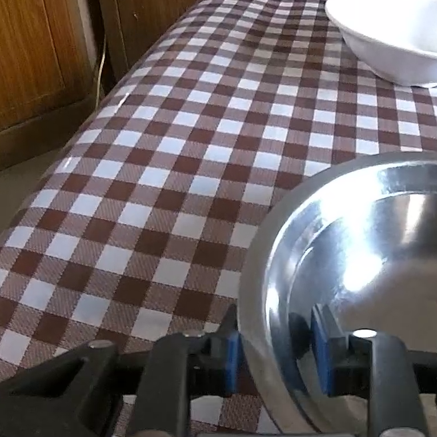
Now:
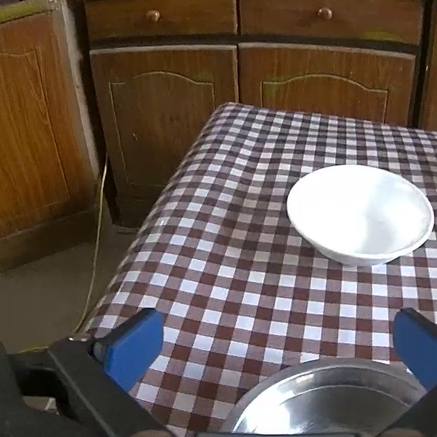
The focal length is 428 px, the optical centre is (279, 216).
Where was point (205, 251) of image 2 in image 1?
[220, 65]
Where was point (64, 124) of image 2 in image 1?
[59, 6]
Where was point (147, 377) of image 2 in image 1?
[136, 194]
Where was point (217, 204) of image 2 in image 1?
[234, 28]
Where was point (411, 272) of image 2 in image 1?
out of view
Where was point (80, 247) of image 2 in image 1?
hidden
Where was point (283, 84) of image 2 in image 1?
out of view
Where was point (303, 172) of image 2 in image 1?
hidden
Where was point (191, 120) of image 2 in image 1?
out of view
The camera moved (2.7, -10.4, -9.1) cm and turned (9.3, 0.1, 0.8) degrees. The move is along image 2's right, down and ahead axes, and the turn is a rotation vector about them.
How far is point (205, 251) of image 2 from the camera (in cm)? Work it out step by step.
In image 1: (220, 65)
Lens distortion: too large to triangulate
Depth by eye ≈ 44.2 cm
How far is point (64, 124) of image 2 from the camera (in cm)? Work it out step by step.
In image 1: (59, 6)
Lens distortion: too large to triangulate
Depth by eye ≈ 92.9 cm
